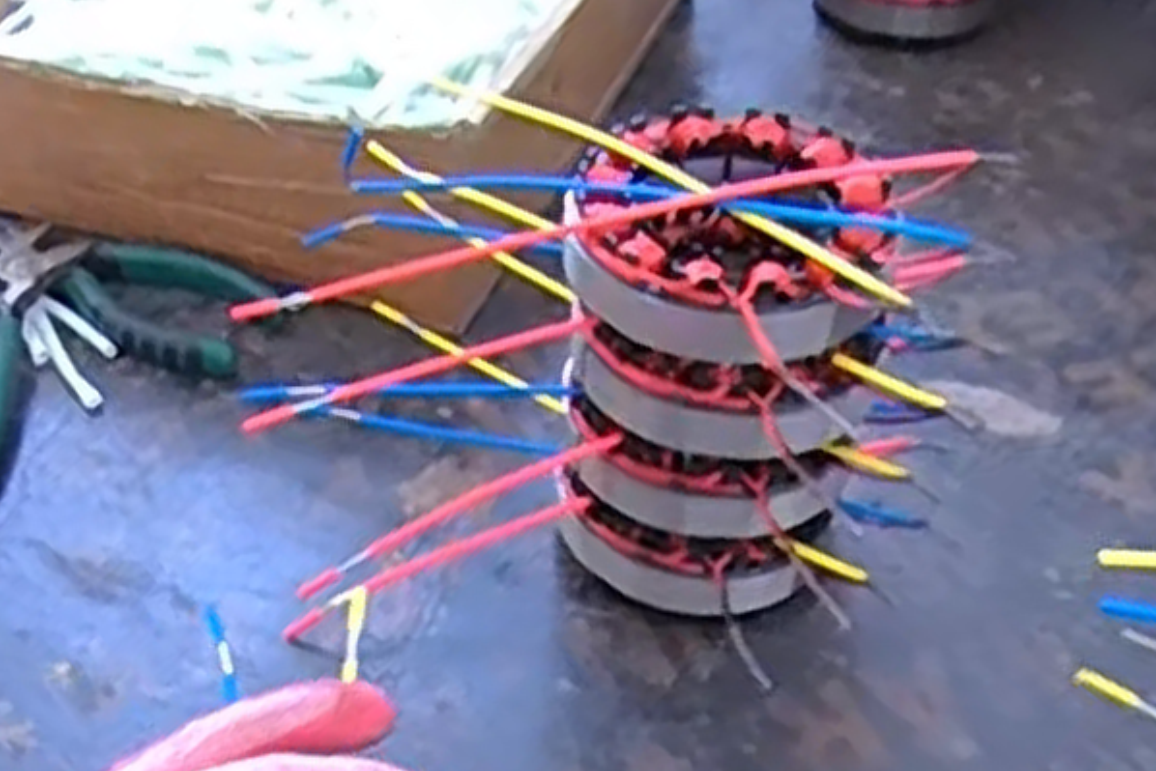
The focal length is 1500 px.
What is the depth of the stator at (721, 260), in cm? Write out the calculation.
Edges: (565, 243), (887, 243)
Physical size ≈ 8.8 cm
Apparent size = 887 − 565 = 322 px
Depth = focal length × physical size ÷ apparent size = 1500 × 8.8 ÷ 322 = 41.0 cm
